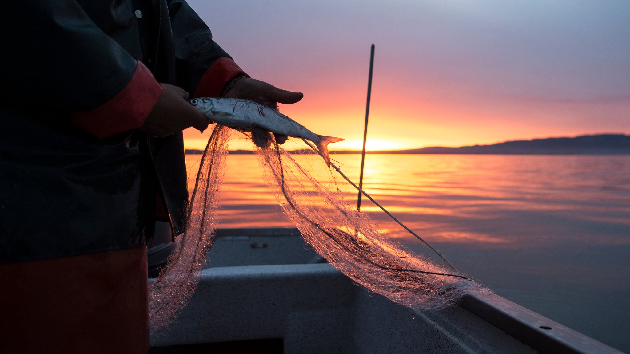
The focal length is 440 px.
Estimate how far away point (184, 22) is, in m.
1.358
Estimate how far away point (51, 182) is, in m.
0.881
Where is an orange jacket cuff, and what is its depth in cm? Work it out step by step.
Pixel: (123, 106)
Endpoints: (87, 131), (157, 82)
Span in the image = sqrt((157 - 87)^2 + (131 - 82)^2) = 85 px
Real span: about 17.8 cm
Depth = focal length * real span / span in the image = 440 * 17.8 / 85 = 92.1 cm
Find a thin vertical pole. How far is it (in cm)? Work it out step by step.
Pixel: (365, 130)
Endpoints: (358, 210), (373, 44)
Span in the image = sqrt((373 - 358)^2 + (210 - 44)^2) = 167 px
Real span: about 91.5 cm
Depth = focal length * real span / span in the image = 440 * 91.5 / 167 = 241.1 cm
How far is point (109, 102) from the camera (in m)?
0.880
